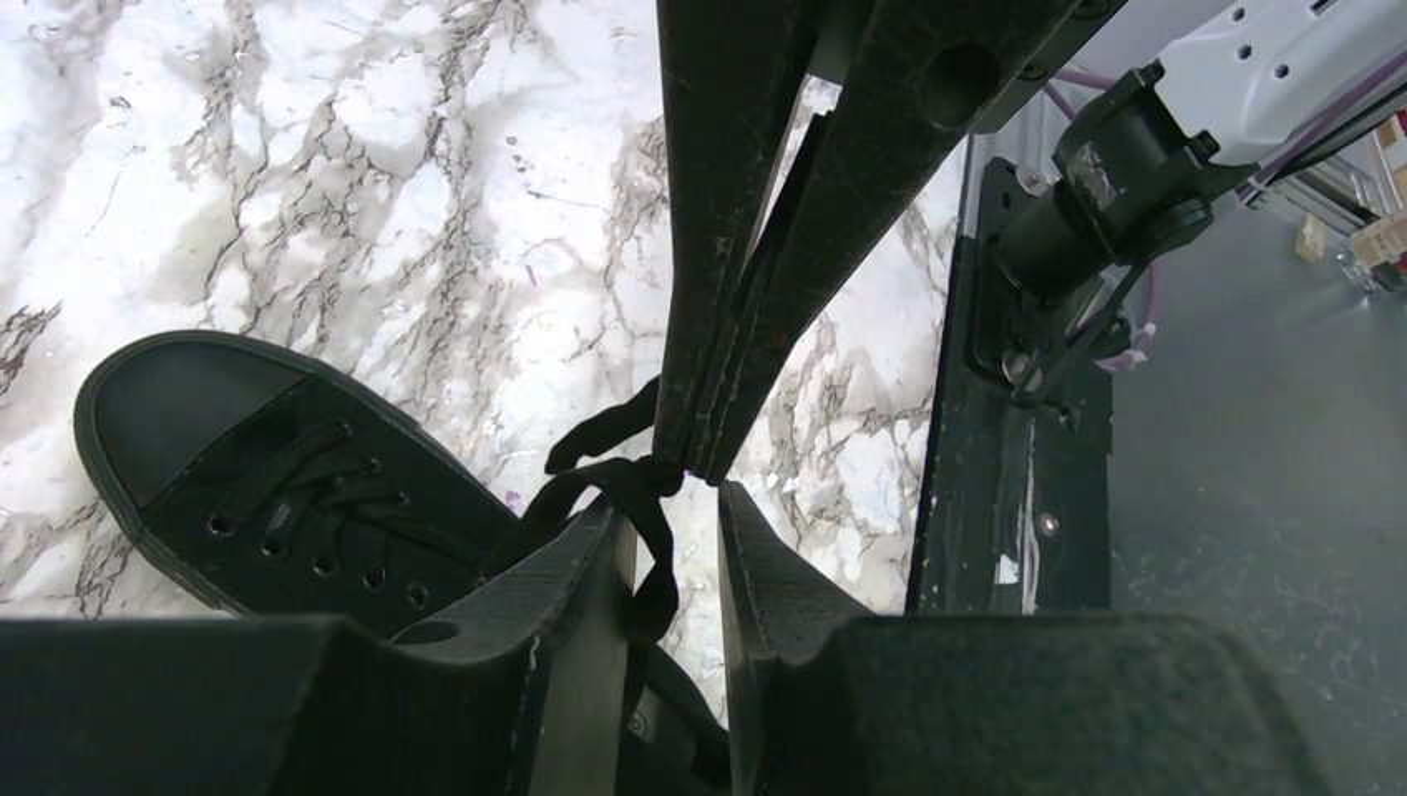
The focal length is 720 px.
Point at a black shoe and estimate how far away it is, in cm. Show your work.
Pixel: (296, 504)
Endpoints: (200, 598), (351, 380)
Size in pixels = sqrt((351 - 200)^2 + (598 - 380)^2) = 265 px
Real size ≈ 8.5 cm
Distance = focal length * real size / size in pixels = 720 * 8.5 / 265 = 23.1 cm
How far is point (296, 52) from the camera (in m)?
0.353
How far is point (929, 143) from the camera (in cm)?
8.2
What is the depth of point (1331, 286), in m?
0.666
